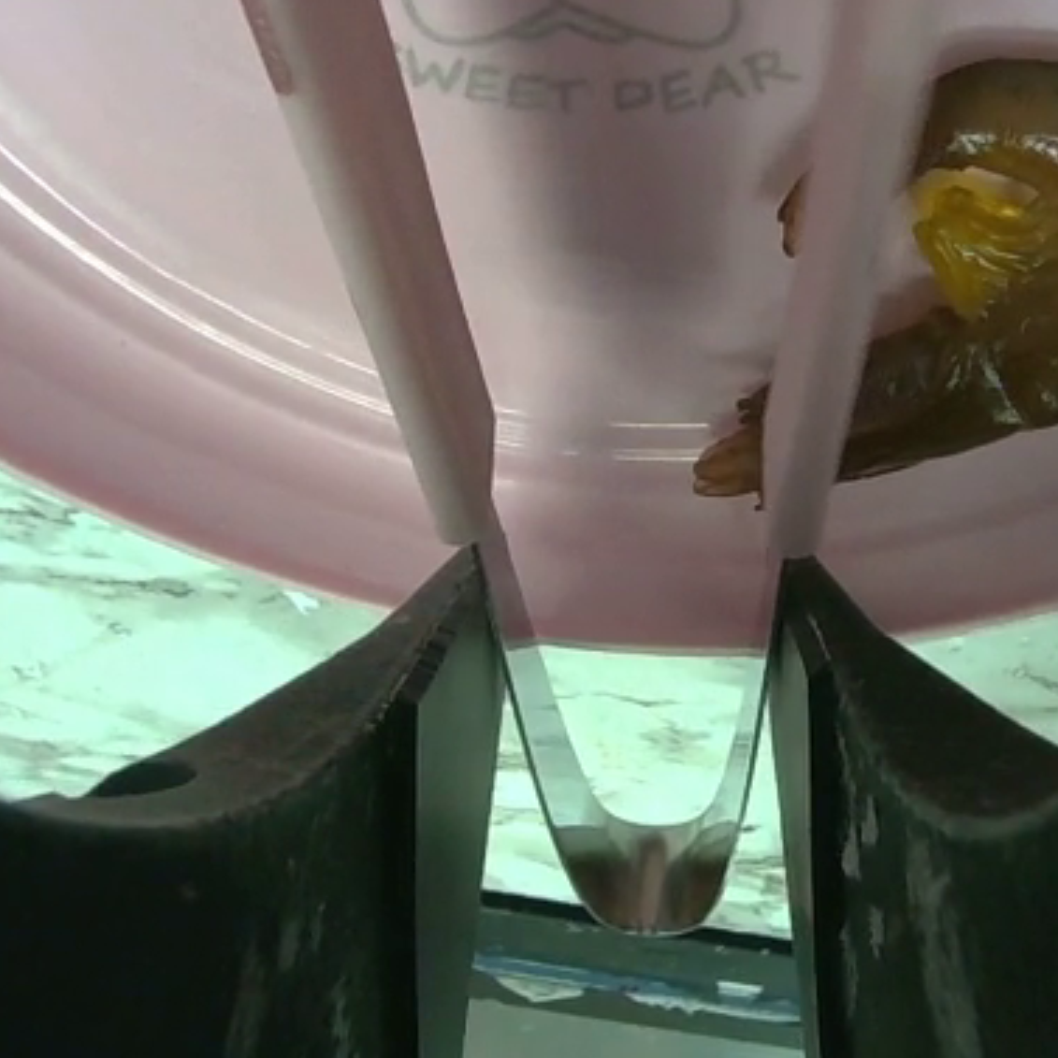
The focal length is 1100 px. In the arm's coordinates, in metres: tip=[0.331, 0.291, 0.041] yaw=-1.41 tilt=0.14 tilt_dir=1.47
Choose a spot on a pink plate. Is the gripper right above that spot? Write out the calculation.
Pink plate: pixel (54, 245)
Spot straight below the gripper: (659, 500)
Gap right in the picture: about -0.079 m
Gap up in the picture: about 0.035 m
Picture right, in the arm's axes = (cos(yaw), sin(yaw)) = (cos(-1.41), sin(-1.41)) = (0.160, -0.987)
Picture up, in the arm's axes = (-sin(yaw), cos(yaw)) = (0.987, 0.160)
Move = gap right * picture right + gap up * picture up = -0.079 * (0.160, -0.987) + 0.035 * (0.987, 0.160) = (0.022, 0.084) m
Goal = tip + move = (0.331, 0.291) + (0.022, 0.084) = (0.353, 0.375) m
Distance to move = sqrt(0.022^2 + 0.084^2) = 0.087 m
Lined up (within 0.02 m)? 0.087 >= 0.02, so no
